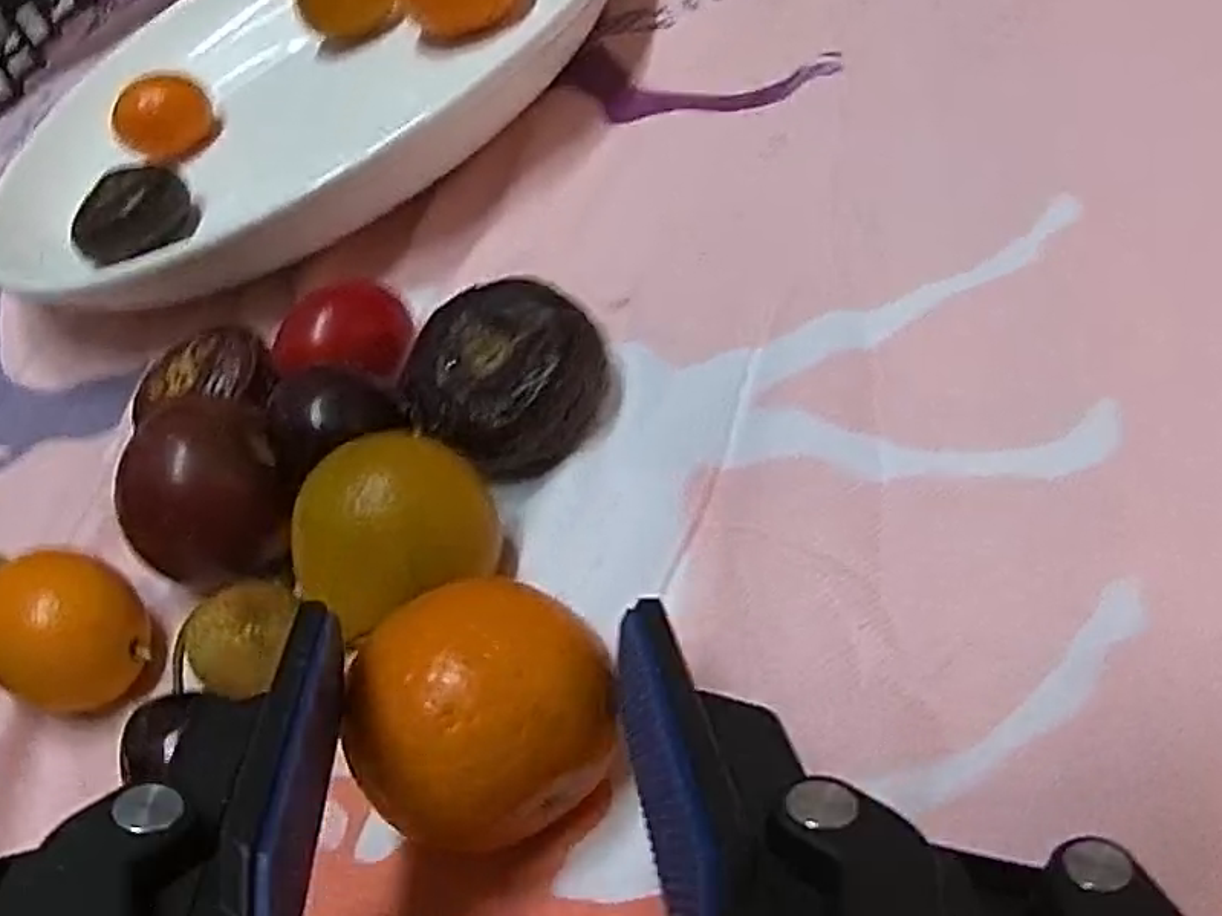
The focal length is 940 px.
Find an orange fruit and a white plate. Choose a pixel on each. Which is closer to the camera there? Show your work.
Orange fruit: pixel (477, 701), depth ≈ 11.7 cm
White plate: pixel (325, 135), depth ≈ 30.4 cm
Comparison: 11.7 < 30.4
Closer to the camera: orange fruit
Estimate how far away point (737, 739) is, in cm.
9.1
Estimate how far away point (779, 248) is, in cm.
19.4
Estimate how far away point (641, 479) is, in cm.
17.1
